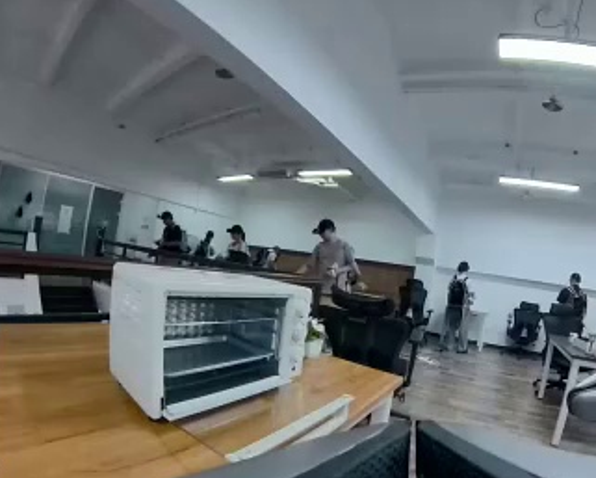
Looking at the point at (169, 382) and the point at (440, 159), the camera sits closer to the point at (169, 382).
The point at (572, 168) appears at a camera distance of 10 feet.
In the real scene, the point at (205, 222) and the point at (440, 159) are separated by 17 feet, point to point.
